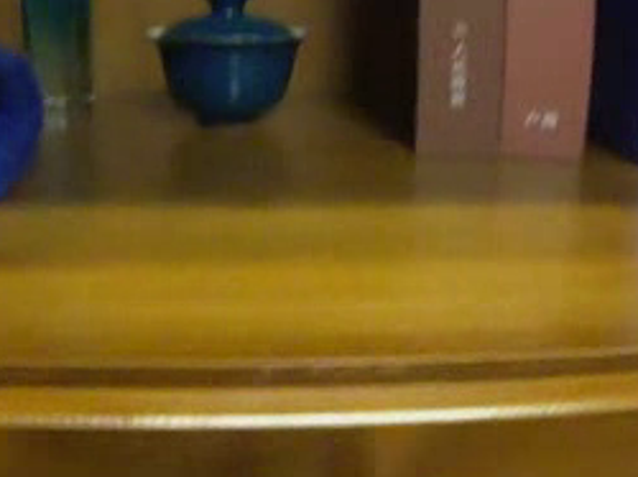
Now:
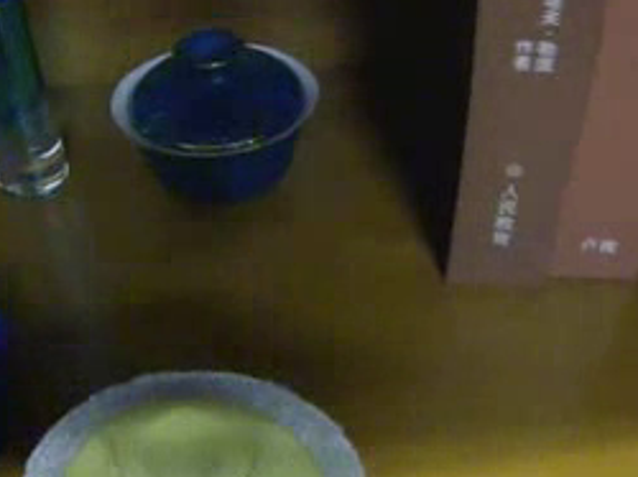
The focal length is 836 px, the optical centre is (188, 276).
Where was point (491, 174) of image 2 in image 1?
[441, 40]
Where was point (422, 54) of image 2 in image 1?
[390, 83]
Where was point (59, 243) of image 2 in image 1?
[82, 132]
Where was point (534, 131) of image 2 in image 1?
out of view
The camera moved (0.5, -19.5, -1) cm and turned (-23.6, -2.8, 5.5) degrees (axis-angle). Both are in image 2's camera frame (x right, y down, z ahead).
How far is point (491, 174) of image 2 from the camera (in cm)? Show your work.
In image 1: (441, 40)
Lens distortion: too large to triangulate
Estimated depth ~ 24.1 cm
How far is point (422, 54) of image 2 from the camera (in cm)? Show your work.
In image 1: (390, 83)
Lens distortion: too large to triangulate
Estimated depth ~ 38.1 cm
